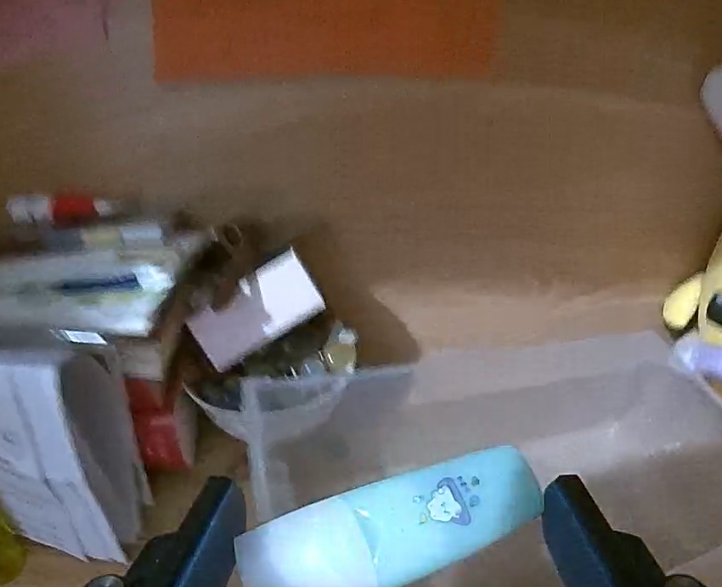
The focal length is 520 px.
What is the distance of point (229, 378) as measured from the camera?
28.9 cm

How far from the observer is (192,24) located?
10.60 inches

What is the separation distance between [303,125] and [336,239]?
3.17 inches

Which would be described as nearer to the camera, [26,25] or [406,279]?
[26,25]

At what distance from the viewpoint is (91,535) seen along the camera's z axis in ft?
0.737

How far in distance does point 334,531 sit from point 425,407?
194mm

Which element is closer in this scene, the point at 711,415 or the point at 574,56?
the point at 711,415

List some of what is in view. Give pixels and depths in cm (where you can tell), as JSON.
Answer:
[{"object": "clear plastic bin", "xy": [719, 430]}, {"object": "pale blue tube", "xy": [396, 531], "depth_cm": 9.9}]

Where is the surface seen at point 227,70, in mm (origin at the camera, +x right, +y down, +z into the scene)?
(-81, -135, 287)

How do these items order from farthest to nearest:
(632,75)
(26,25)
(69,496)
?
1. (632,75)
2. (26,25)
3. (69,496)

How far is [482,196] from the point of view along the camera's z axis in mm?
347

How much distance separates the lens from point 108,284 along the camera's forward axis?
228 mm

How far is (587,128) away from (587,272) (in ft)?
0.382

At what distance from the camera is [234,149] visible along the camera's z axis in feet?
1.020

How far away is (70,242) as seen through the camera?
0.901 feet

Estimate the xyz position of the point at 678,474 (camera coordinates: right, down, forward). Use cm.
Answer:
(20.2, 11.1, 27.4)

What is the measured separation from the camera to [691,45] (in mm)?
298

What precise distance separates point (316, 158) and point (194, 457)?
0.204m
